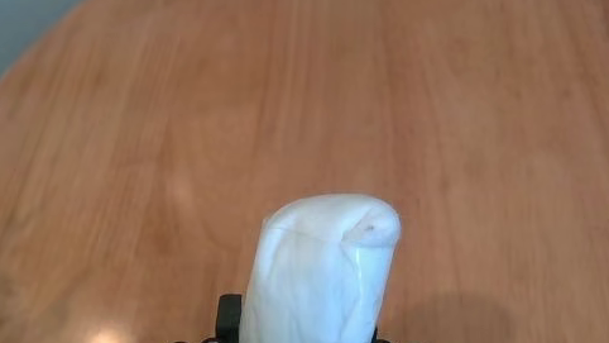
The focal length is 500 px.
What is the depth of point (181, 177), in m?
0.330
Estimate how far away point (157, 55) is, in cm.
41.4
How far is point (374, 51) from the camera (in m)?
0.312
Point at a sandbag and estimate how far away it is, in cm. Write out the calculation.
Pixel: (317, 274)
Edges: (246, 289), (378, 320)
Apparent size = sqrt((378 - 246)**2 + (320 - 289)**2) = 136 px
Physical size ~ 3.8 cm
Depth = focal length * physical size / apparent size = 500 * 3.8 / 136 = 14.0 cm
